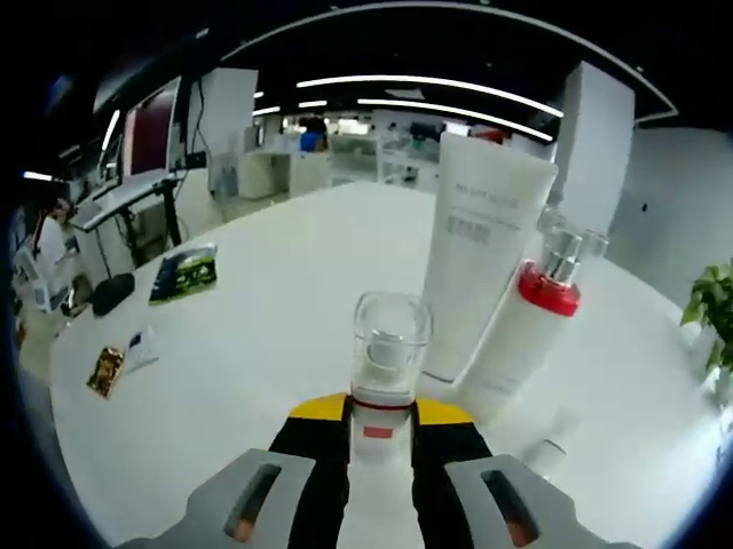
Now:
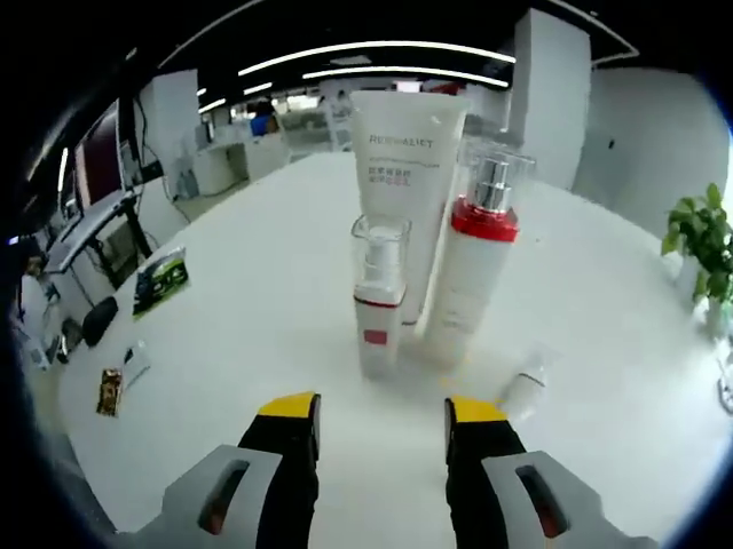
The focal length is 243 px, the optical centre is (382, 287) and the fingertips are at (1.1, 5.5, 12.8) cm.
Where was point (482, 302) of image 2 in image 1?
[528, 368]
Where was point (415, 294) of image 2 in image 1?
[462, 353]
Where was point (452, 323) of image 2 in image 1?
[492, 384]
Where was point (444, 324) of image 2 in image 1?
[484, 384]
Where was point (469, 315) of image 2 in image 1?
[511, 377]
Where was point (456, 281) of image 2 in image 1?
[506, 344]
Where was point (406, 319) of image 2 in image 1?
[444, 377]
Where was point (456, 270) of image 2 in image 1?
[509, 333]
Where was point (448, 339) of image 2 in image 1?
[484, 399]
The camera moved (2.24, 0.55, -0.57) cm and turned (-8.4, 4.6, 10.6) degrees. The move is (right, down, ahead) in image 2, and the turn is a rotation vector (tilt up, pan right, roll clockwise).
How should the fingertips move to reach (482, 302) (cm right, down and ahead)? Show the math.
Match in image 1: (528, 368)
Lens distortion: too large to triangulate
Depth by eye ≈ 14.4 cm
Right of the camera ≈ 6.3 cm
Down from the camera ≈ 1.0 cm
Offset = (right, down, depth) - fingertips = (6.3, 1.0, 14.4) - (1.1, 5.5, 12.8) = (5.2, -4.5, 1.6) cm
If I closed now, would that point be between the fingertips? no
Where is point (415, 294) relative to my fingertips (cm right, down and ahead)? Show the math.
Match in image 1: (462, 353)
Lens distortion: too large to triangulate
Depth by eye ≈ 16.2 cm
Right of the camera = (x - centre x) · depth / focal length = (415 - 382) · 16.2 / 243 = 2.2 cm
Down from the camera = (y - centre y) · depth / focal length = (294 - 287) · 16.2 / 243 = 0.5 cm
Offset = (right, down, depth) - fingertips = (2.2, 0.5, 16.2) - (1.1, 5.5, 12.8) = (1.1, -5.0, 3.4) cm
If I closed now, would that point be between the fingertips? no
